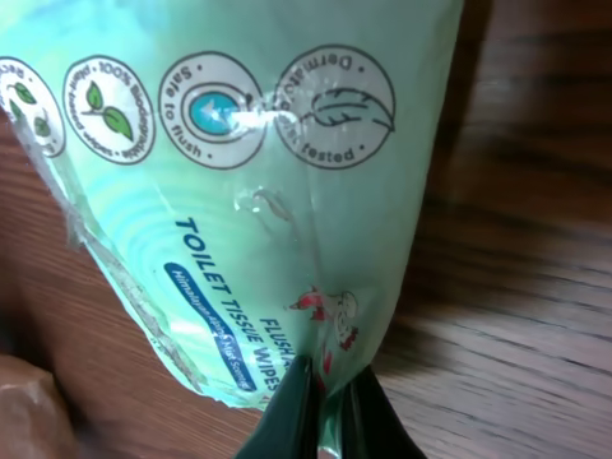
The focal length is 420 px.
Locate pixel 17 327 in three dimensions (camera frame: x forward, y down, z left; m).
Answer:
(0.225, 0.051, 0.151)

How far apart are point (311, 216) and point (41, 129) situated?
0.048 metres

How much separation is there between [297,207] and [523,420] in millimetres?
80

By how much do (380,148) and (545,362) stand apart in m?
0.064

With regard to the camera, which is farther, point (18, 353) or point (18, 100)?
point (18, 353)

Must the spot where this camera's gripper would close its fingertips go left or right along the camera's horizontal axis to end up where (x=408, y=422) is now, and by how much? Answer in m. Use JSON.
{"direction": "right", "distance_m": 0.024}

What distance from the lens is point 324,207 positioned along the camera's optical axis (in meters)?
0.065

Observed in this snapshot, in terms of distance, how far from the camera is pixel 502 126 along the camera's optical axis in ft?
0.229

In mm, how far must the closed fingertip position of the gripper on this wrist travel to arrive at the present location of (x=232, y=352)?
23

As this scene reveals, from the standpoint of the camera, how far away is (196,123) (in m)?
0.061

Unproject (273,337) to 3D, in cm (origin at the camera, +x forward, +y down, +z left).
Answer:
(8.4, 2.2, 0.6)

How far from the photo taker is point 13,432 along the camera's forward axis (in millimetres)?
211

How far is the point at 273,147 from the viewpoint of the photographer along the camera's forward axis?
0.200 feet

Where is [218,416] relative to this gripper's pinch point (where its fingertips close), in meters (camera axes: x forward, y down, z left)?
(0.073, 0.040, 0.040)

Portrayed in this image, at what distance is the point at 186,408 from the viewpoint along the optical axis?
0.178 m

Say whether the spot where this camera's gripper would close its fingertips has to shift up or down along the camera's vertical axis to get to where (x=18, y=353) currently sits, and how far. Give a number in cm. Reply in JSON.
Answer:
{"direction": "down", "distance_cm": 3.7}

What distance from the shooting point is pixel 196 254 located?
77 millimetres

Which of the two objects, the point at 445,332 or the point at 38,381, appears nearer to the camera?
the point at 445,332

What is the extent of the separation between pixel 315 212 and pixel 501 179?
36 mm

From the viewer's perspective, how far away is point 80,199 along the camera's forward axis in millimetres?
79

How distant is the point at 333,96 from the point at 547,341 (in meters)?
0.069

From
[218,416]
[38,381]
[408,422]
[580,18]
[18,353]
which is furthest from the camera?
[18,353]

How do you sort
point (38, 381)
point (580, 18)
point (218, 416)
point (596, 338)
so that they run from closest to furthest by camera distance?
point (580, 18), point (596, 338), point (218, 416), point (38, 381)

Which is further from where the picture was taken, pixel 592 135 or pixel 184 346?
pixel 184 346

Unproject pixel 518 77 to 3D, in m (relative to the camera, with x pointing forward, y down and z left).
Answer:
(0.065, -0.025, -0.035)

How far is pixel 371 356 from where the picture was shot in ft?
0.269

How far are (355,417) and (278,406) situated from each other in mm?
14
